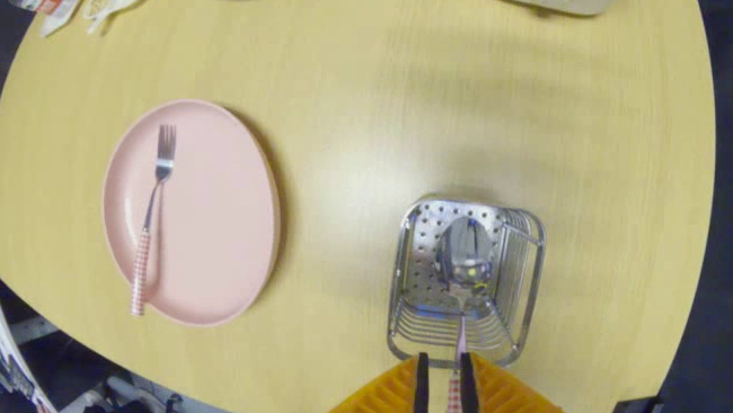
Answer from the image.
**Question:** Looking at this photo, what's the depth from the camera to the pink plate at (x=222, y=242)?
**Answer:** Approx. 30.6 cm.

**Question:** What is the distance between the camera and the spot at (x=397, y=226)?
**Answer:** Approx. 28.5 cm.

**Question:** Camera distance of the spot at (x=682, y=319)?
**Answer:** Approx. 23.5 cm.

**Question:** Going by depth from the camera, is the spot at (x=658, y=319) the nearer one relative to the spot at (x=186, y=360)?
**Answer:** Yes.

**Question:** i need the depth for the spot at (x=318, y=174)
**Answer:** Approx. 29.5 cm.

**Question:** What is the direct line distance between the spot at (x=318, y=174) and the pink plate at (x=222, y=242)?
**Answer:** Approx. 11.2 cm.

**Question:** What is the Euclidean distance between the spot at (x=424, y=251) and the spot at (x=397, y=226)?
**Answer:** Approx. 3.3 cm.

